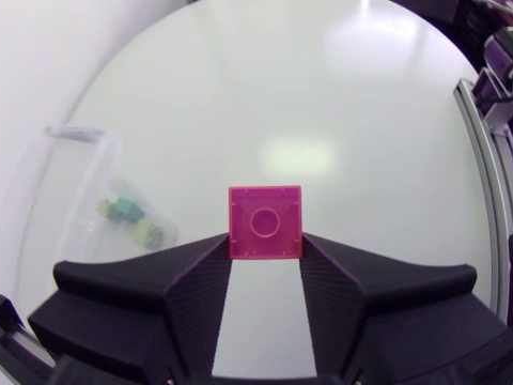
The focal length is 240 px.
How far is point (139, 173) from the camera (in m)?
0.352
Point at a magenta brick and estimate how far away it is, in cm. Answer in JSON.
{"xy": [265, 222], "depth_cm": 10.9}
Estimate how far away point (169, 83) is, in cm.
44.1
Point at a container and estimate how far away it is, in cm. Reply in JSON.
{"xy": [82, 183], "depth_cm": 13.3}
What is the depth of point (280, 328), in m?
0.228
